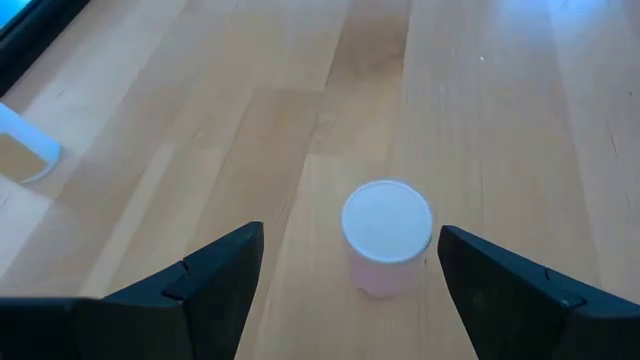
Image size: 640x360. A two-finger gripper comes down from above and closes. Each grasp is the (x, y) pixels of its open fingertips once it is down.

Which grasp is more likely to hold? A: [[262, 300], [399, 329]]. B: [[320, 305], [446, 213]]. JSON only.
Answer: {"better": "B", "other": "slips"}

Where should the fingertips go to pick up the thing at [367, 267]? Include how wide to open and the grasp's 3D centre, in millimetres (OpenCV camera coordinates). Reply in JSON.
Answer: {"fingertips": [[318, 240], [448, 264]], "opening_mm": 49, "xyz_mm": [22, 26, 122]}

